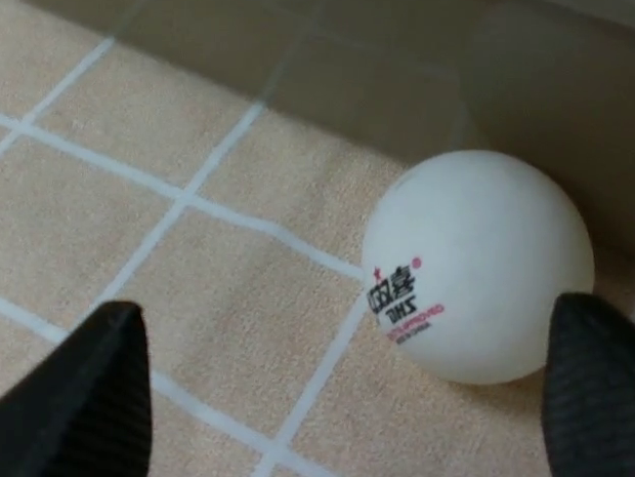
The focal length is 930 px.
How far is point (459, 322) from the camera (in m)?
0.15
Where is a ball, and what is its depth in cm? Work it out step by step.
Position in the image: (477, 249)
Edge pixels: (413, 360), (533, 168)
Size in the image = √((533 - 413)² + (360 - 168)²) = 226 px
Actual size ≈ 3.9 cm
Distance = focal length · actual size / size in the image = 930 · 3.9 / 226 = 16.0 cm
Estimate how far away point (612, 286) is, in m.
0.18
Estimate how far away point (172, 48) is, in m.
0.22
